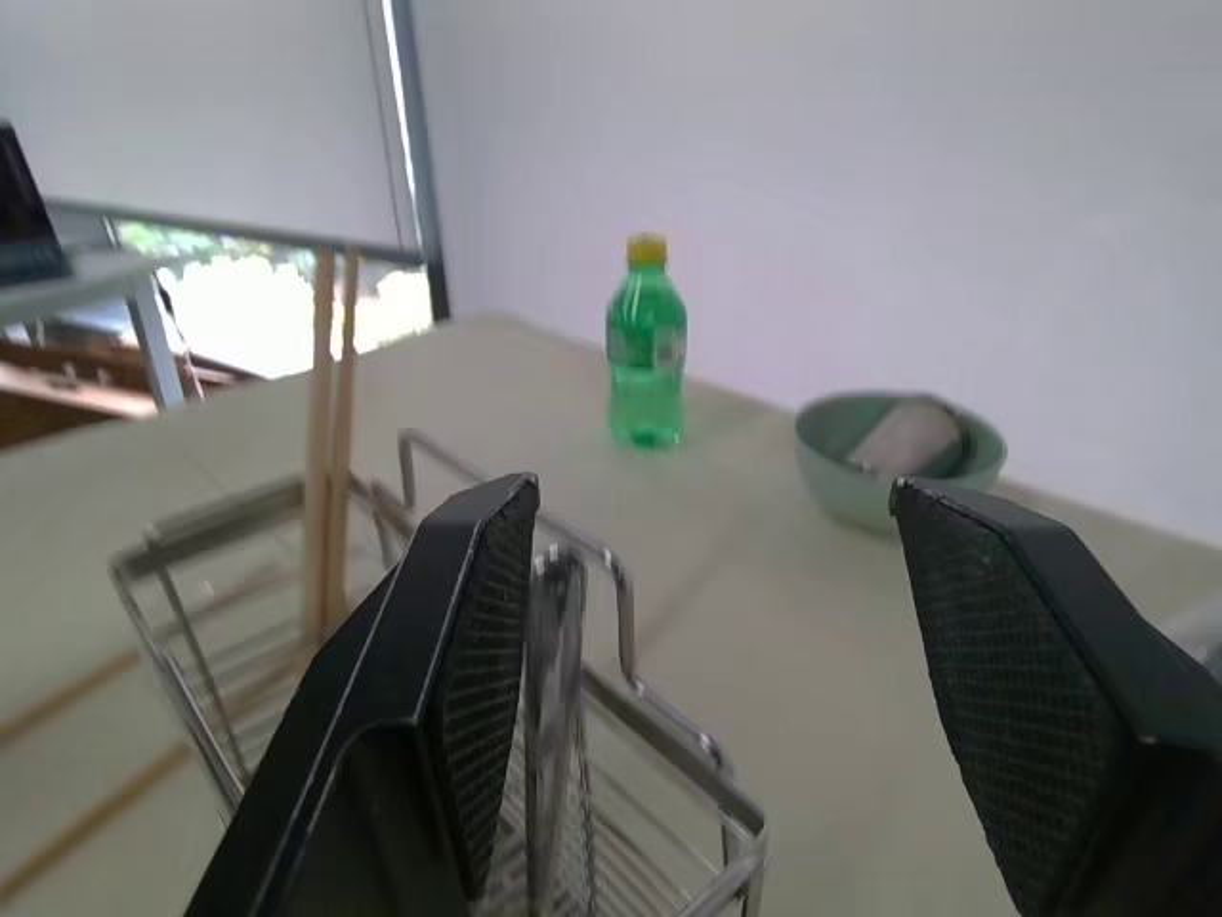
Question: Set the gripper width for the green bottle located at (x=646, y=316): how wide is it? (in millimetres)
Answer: I'd put it at 61mm.

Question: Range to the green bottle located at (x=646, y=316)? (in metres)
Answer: Roughly 0.569m from the viewpoint.

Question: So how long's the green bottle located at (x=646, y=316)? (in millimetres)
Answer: Probably 170mm.

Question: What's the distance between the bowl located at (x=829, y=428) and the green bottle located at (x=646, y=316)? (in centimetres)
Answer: About 16.5cm.

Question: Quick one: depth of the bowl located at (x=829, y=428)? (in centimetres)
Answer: Maybe 57.8cm.

